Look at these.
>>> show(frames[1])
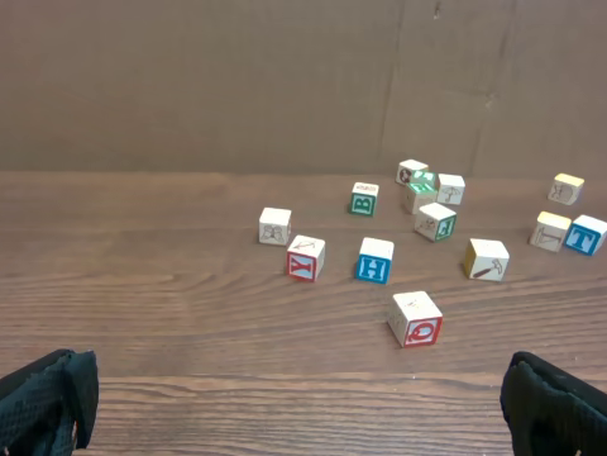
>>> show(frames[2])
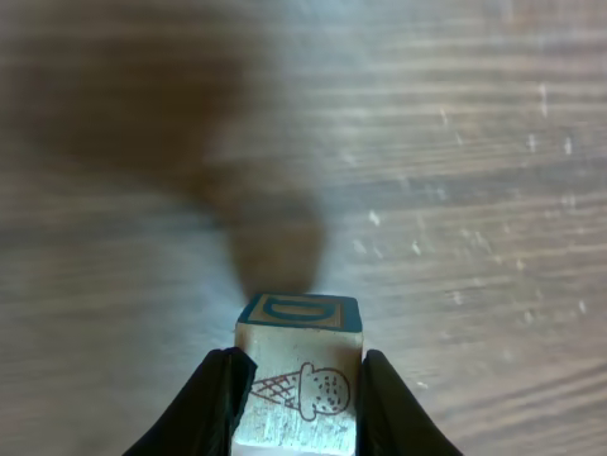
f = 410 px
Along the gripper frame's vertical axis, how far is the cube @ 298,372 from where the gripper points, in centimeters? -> Nudge it 0.3 centimetres up.
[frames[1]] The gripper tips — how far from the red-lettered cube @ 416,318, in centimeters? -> About 24.1 centimetres straight-line.
